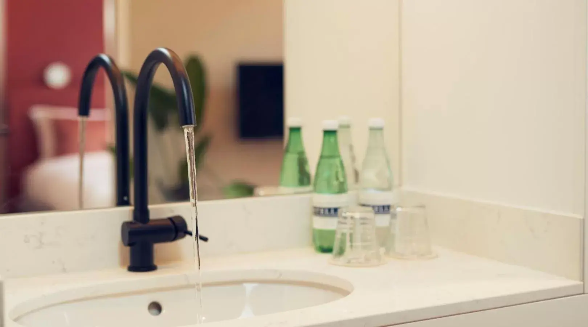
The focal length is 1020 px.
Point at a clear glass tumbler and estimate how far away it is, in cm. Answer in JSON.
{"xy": [356, 239], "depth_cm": 164.6}
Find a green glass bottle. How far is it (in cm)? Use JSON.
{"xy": [327, 190], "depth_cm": 173.6}
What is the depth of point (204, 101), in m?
1.734
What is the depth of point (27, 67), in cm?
158.1
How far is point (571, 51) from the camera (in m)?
1.515
